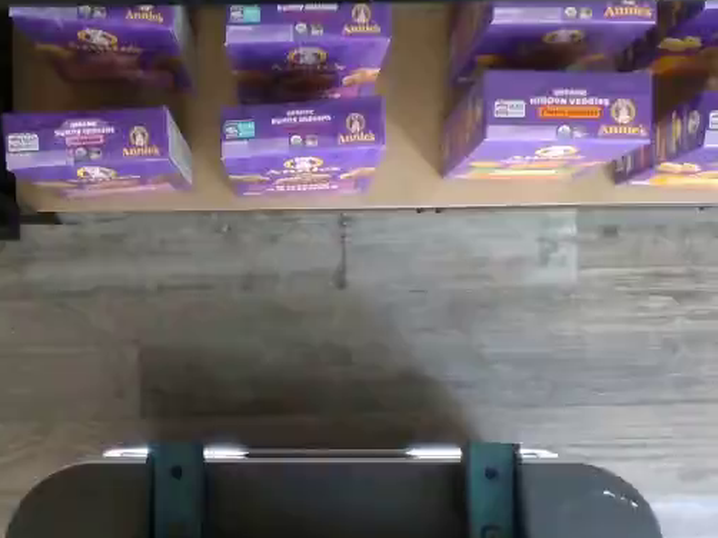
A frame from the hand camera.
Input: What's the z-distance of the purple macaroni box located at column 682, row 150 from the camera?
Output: 765 mm
